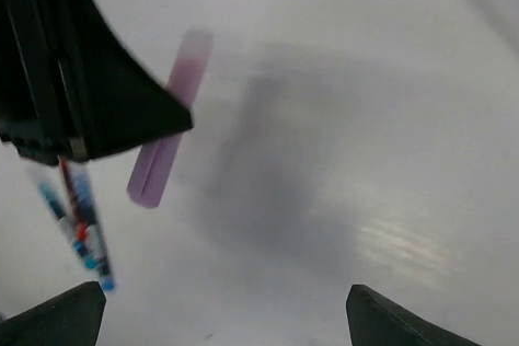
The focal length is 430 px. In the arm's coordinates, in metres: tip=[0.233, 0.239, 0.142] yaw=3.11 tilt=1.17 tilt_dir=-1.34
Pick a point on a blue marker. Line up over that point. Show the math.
Blue marker: at (48, 193)
Spot straight below the gripper: (344, 311)
Gap right in the picture ≈ -0.281 m
Gap up in the picture ≈ 0.120 m
Picture right, in the arm's axes = (cos(yaw), sin(yaw)) = (cos(3.11), sin(3.11)) = (-1.000, 0.032)
Picture up, in the arm's axes = (-sin(yaw), cos(yaw)) = (-0.032, -1.000)
Move = gap right × picture right + gap up × picture up = -0.281 × (-1.000, 0.032) + 0.120 × (-0.032, -1.000) = (0.277, -0.129) m
Target = tip + move = (0.233, 0.239) + (0.277, -0.129) = (0.510, 0.110) m
Distance to move = √(0.277² + (-0.129)²) = 0.306 m
Lined up before moving (within 0.02 m)? 0.306 ≥ 0.02, so no
